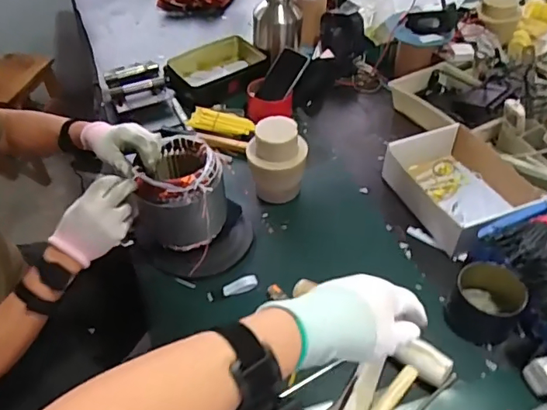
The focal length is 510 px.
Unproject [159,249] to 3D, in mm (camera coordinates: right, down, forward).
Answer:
(-207, 82, 918)

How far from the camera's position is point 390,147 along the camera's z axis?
1.064 m

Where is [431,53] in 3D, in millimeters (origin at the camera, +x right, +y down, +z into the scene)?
(385, -371, 1287)

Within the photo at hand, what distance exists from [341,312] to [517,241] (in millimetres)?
526

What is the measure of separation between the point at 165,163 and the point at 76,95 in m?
1.558

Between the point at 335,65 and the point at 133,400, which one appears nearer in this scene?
the point at 133,400

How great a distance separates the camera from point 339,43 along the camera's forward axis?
55.00 inches

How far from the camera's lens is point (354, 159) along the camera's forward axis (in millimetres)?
1153

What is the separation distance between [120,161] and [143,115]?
1.353ft

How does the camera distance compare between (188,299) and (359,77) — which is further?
(359,77)

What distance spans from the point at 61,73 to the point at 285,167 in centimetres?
170.1

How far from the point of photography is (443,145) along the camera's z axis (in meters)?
1.124

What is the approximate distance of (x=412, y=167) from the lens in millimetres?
1081

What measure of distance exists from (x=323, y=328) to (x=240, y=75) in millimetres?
953

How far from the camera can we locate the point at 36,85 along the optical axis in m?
2.187

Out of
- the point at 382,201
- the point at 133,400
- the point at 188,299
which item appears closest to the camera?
the point at 133,400

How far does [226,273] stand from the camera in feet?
2.965

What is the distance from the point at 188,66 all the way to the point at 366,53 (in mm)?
474

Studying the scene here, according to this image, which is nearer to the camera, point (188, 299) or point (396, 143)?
point (188, 299)

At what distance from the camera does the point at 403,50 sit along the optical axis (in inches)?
51.84

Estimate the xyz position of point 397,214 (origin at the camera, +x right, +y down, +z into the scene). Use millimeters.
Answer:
(242, 18, 1020)

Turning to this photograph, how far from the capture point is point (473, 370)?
784 millimetres

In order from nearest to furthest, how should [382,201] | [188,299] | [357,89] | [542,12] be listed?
[188,299] < [382,201] < [357,89] < [542,12]
